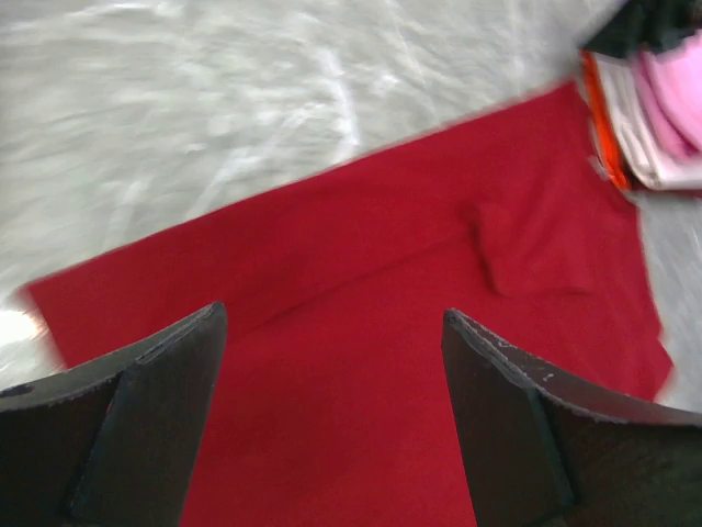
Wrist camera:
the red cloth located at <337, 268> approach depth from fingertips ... 14.8cm.
